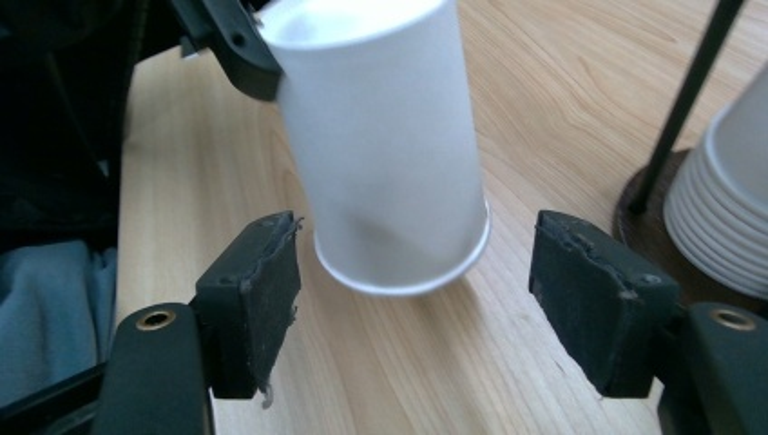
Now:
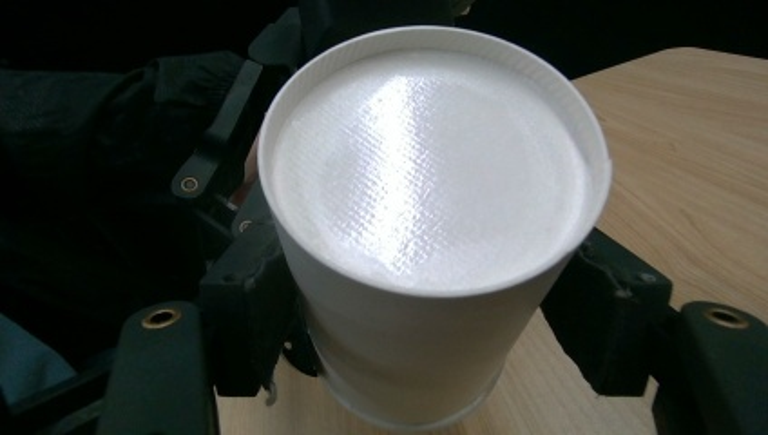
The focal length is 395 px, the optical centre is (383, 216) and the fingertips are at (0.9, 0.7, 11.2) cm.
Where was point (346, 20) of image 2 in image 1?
out of view
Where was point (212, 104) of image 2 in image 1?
out of view
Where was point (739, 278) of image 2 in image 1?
[618, 118]
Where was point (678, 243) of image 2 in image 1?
[573, 91]
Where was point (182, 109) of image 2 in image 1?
out of view
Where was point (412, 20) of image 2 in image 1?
out of view
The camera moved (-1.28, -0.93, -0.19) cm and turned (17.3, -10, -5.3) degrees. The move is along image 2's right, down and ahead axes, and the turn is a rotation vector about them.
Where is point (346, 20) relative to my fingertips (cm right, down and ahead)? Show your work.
In image 1: out of view, so can't triangulate
Depth ~ 14.6 cm
Right of the camera = (x - centre x) * depth / focal length = (346 - 383) * 14.6 / 395 = -1.4 cm
Down from the camera = (y - centre y) * depth / focal length = (20 - 216) * 14.6 / 395 = -7.2 cm
Offset = (right, down, depth) - fingertips = (-1.4, -7.2, 14.6) - (0.9, 0.7, 11.2) = (-2.3, -7.9, 3.4) cm
Between the fingers? no
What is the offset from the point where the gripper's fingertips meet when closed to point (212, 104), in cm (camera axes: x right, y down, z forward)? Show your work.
In image 1: out of view, so can't triangulate
Depth ~ 28.9 cm
Right of the camera = (x - centre x) * depth / focal length = (212 - 383) * 28.9 / 395 = -12.5 cm
Down from the camera = (y - centre y) * depth / focal length = (104 - 216) * 28.9 / 395 = -8.2 cm
Offset = (right, down, depth) - fingertips = (-12.5, -8.2, 28.9) - (0.9, 0.7, 11.2) = (-13.4, -8.9, 17.7) cm
Between the fingers? no
